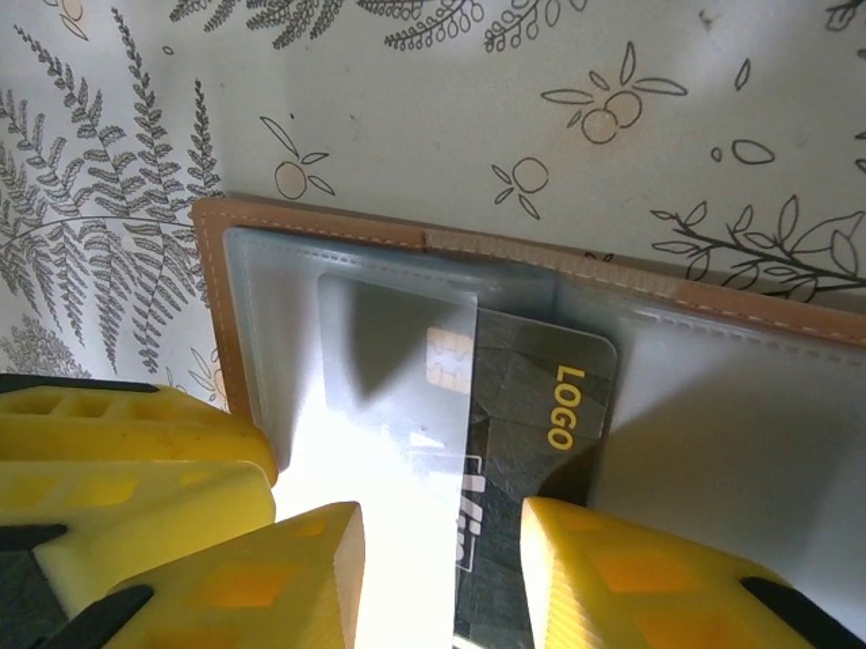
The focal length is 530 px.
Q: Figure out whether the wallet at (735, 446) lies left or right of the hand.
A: Right.
